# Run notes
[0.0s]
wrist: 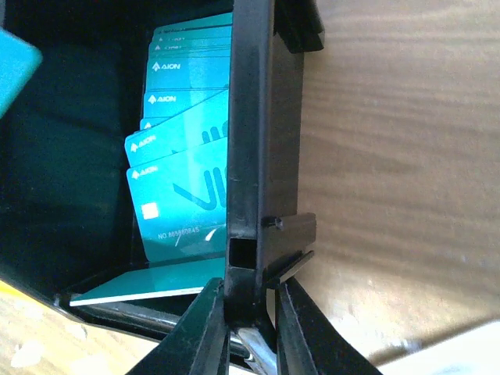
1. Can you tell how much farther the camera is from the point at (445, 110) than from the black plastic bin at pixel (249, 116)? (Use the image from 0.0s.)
About 5.2cm.
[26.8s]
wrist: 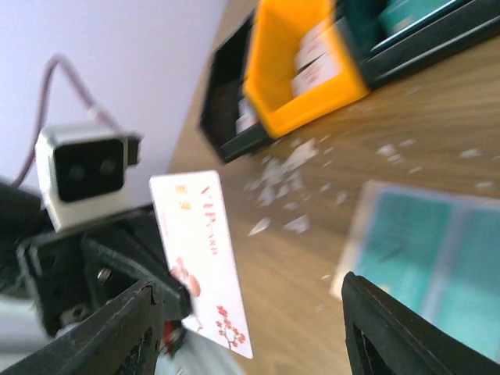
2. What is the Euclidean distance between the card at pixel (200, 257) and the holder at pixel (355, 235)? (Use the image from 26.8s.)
About 16.8cm.
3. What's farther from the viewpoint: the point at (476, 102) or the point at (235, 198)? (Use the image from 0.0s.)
The point at (476, 102).
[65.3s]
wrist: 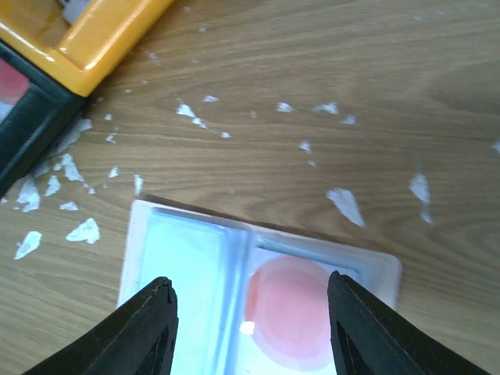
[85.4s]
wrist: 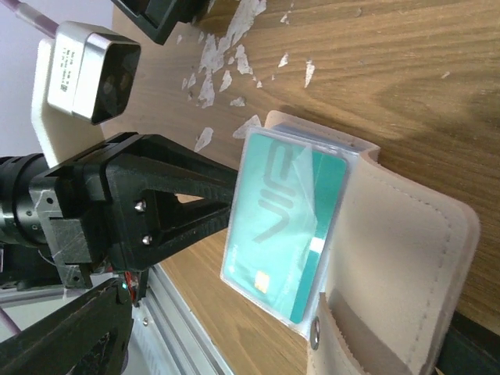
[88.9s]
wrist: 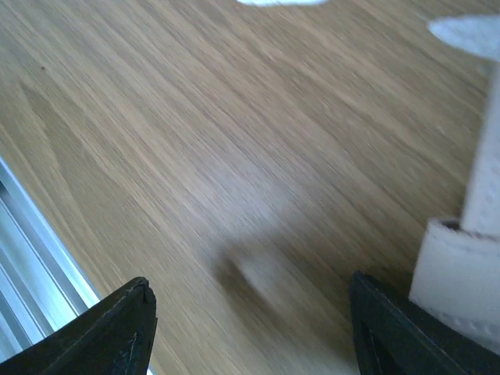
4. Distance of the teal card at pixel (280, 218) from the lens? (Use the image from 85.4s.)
About 15.0cm.
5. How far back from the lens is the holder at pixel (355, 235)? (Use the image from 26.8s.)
About 26.7cm.
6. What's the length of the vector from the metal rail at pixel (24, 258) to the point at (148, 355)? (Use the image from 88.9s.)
About 11.8cm.
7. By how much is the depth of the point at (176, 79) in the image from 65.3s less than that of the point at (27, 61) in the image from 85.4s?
35.0cm.
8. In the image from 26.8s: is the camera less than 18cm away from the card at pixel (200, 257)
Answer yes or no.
Yes.
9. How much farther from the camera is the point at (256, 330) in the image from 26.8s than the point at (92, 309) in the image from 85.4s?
25.7cm.
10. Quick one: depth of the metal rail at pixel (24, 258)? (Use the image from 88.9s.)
About 16.6cm.
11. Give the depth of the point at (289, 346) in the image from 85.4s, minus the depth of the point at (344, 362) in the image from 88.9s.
7.5cm.
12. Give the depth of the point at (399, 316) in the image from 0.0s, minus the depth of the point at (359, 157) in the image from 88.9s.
3.3cm.
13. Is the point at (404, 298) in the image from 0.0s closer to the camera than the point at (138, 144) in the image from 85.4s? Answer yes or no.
Yes.
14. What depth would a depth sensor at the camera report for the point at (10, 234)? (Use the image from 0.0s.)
About 12.0cm.
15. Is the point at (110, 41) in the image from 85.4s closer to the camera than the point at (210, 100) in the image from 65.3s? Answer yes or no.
Yes.
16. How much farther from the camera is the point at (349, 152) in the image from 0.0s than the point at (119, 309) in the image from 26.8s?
6.8cm.
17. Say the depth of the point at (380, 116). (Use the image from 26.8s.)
About 28.4cm.
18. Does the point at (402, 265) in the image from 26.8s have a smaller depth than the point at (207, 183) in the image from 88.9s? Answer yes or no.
No.
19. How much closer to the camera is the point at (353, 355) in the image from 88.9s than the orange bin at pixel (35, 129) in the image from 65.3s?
10.1cm.
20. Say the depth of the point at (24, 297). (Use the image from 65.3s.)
About 24.5cm.
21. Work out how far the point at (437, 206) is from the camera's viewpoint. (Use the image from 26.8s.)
About 22.0cm.
